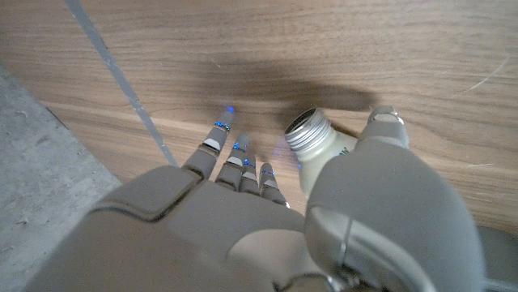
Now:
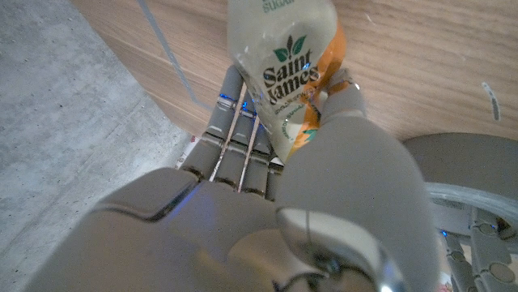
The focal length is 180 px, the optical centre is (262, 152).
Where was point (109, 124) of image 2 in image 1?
hidden
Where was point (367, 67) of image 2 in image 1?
hidden
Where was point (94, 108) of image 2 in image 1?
hidden
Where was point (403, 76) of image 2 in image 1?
hidden
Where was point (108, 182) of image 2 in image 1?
out of view
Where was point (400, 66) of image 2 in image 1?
hidden
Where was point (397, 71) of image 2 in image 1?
hidden
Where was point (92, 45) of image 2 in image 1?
[109, 186]
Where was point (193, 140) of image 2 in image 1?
hidden
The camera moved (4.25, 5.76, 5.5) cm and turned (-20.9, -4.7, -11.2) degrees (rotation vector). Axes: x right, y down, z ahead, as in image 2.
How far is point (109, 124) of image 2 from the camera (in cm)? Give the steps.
In image 1: hidden, so can't triangulate
Depth ≈ 47.2 cm
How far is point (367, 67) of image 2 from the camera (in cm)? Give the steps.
In image 1: hidden, so can't triangulate
Depth ≈ 15.4 cm
